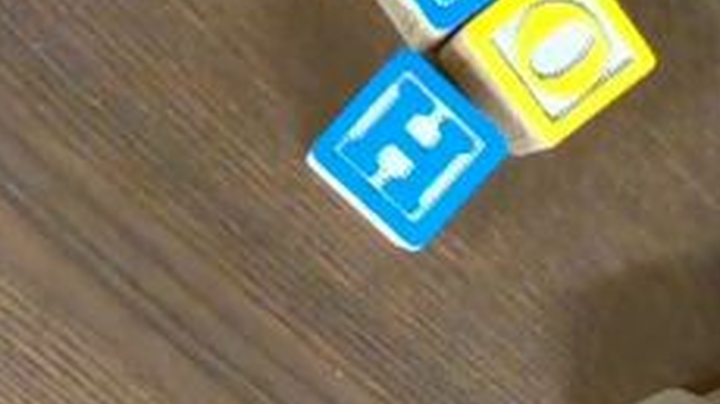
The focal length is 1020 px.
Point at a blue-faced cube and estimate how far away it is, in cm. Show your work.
Position in the image: (408, 151)
Edge pixels: (357, 209), (460, 95)
Size in the image = sqrt((460 - 357)^2 + (209 - 95)^2) = 154 px
Actual size ≈ 3.1 cm
Distance from the camera = focal length * actual size / size in the image = 1020 * 3.1 / 154 = 20.5 cm
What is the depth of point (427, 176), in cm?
20.6
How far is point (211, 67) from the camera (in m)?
0.228
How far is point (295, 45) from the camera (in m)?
0.231
